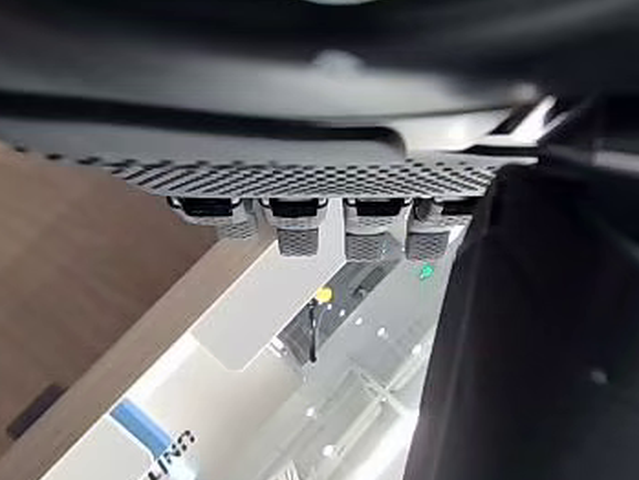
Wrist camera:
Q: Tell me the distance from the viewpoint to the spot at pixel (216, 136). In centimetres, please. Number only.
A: 6.0
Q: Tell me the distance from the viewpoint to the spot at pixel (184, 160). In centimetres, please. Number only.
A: 6.7
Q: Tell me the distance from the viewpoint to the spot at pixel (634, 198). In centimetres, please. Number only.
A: 5.2
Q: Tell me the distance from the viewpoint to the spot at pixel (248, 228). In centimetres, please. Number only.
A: 14.2
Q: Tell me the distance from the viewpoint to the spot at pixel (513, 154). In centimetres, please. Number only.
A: 6.8
